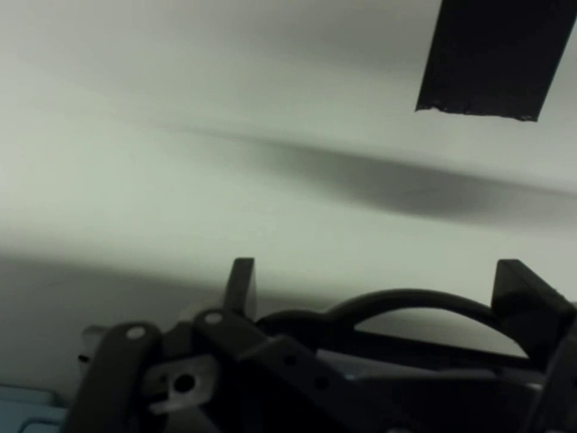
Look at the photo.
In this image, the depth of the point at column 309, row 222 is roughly twenty-one centimetres.
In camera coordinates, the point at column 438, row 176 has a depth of twenty centimetres.
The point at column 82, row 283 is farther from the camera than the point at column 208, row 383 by thirteen centimetres.
